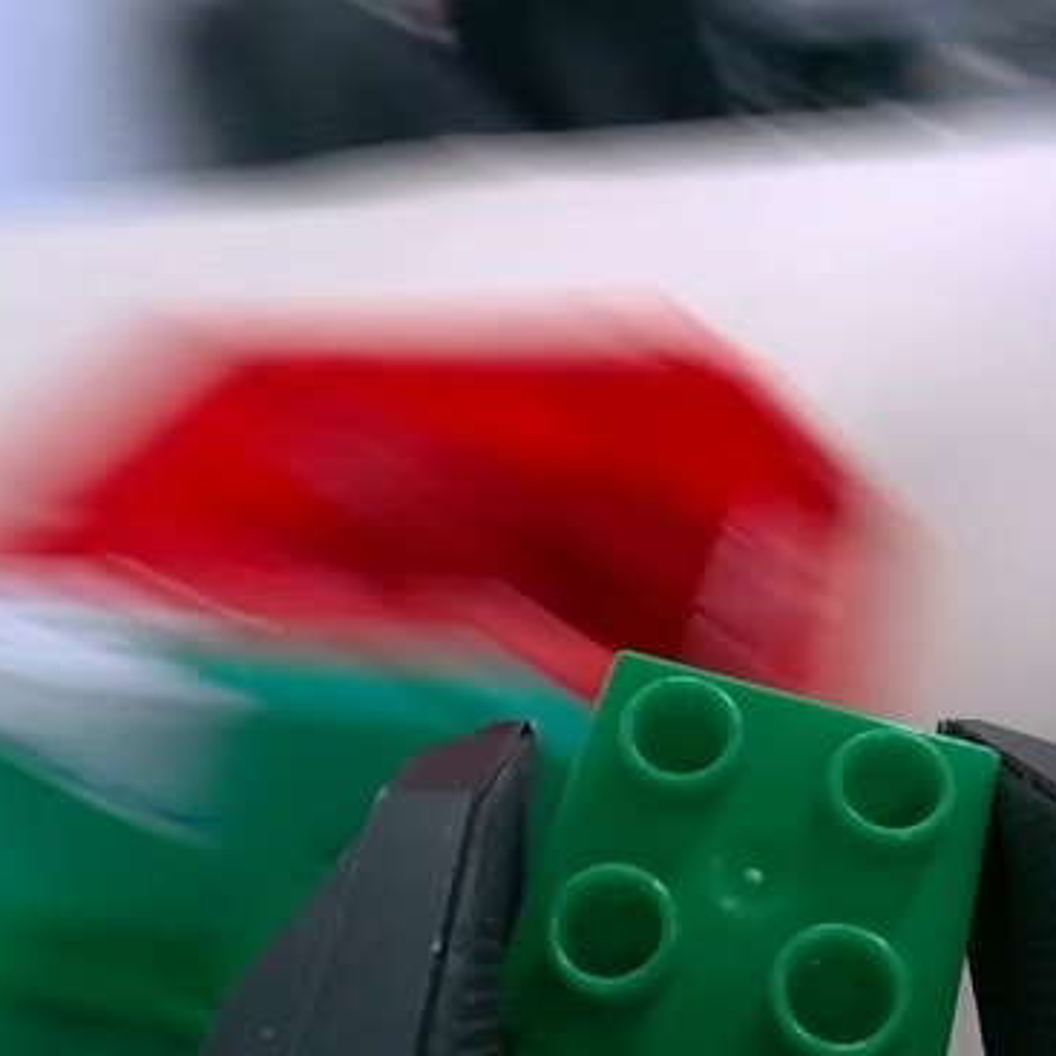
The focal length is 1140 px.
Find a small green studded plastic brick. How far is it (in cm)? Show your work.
Location: (752, 913)
Opposite edges: (541, 869), (957, 982)
Span in the image = √((957 - 541)² + (982 - 869)²) = 431 px
Actual span ≈ 3.2 cm
Distance = focal length × actual span / span in the image = 1140 × 3.2 / 431 = 8.5 cm
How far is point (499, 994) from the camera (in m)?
0.08
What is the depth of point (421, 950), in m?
0.07
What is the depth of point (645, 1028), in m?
0.08
